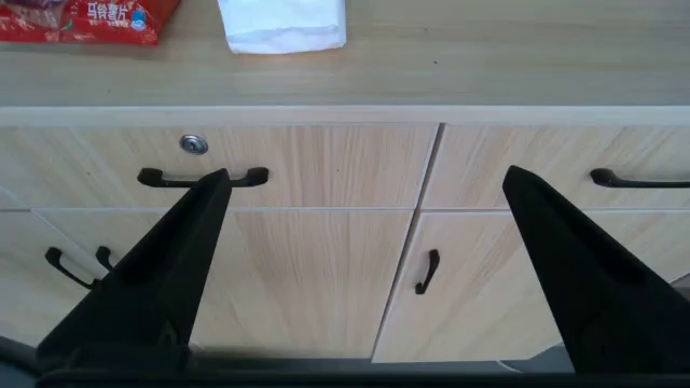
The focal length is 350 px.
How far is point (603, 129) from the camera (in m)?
0.34
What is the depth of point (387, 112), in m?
0.31
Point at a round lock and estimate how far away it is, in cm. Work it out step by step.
Location: (193, 144)
Opposite edges: (179, 144), (207, 144)
Apparent span = 207 - 179 = 28 px
Physical span ≈ 2.6 cm
Depth = focal length · physical span / apparent span = 350 · 2.6 / 28 = 32.5 cm
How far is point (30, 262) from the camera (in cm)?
56.6
